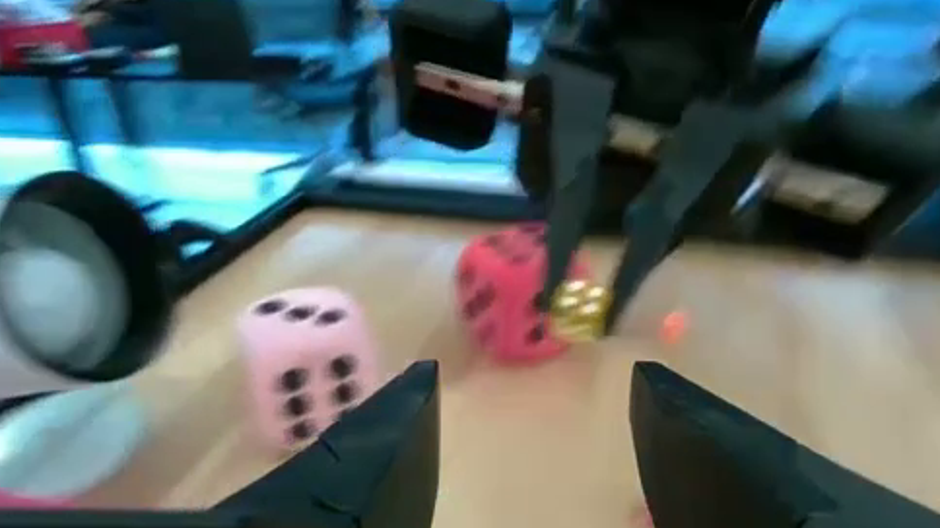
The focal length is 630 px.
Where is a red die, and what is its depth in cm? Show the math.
Position in the image: (502, 263)
Opposite edges: (494, 234), (519, 359)
Size in pixels = √((519 − 494)² + (359 − 234)²) = 127 px
Actual size ≈ 9.7 cm
Depth = focal length × actual size / size in pixels = 630 × 9.7 / 127 = 48.1 cm
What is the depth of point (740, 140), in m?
0.194
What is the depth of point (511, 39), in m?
0.229
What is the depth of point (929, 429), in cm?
41.7
